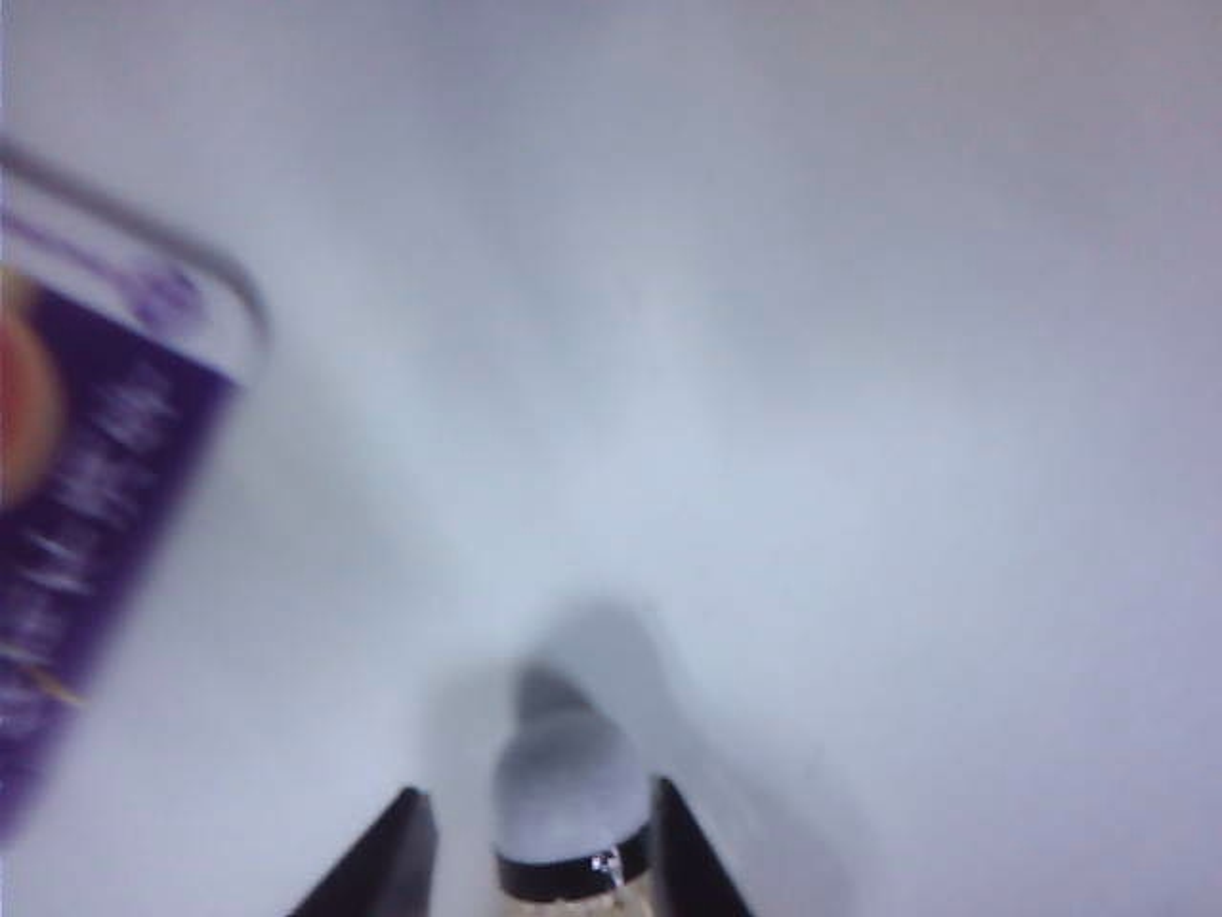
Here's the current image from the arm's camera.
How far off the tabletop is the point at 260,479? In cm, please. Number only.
0.0

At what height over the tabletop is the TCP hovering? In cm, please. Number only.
5.9

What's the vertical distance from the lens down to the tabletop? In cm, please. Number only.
14.7

